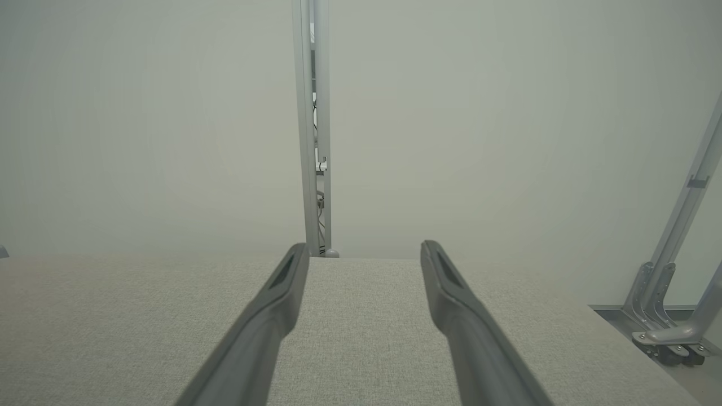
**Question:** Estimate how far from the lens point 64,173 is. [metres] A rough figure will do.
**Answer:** 0.68 m

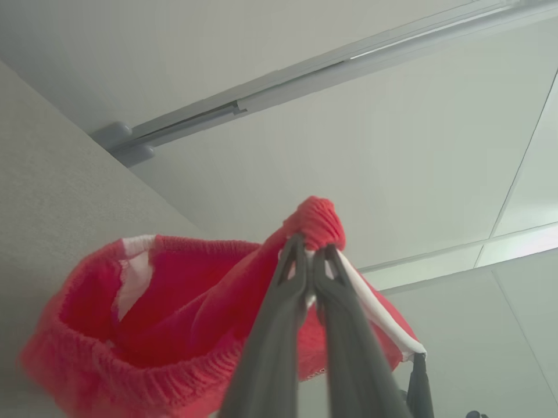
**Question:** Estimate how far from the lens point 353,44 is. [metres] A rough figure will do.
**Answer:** 0.54 m

